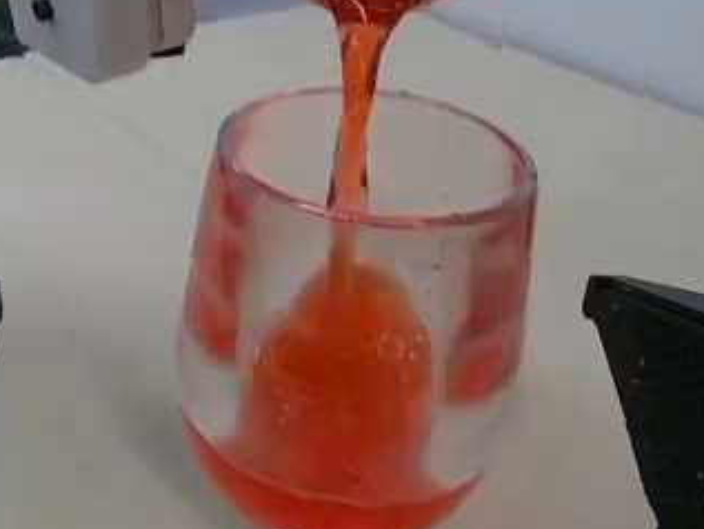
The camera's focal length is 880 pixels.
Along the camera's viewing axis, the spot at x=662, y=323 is 9.6 cm out.
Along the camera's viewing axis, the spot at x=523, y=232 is 19.6 cm out.
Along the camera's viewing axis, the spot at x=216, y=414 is 19.3 cm out.
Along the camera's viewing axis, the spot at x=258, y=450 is 18.8 cm out.
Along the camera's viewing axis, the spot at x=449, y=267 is 18.0 cm out.
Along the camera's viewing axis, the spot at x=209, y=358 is 19.2 cm out.
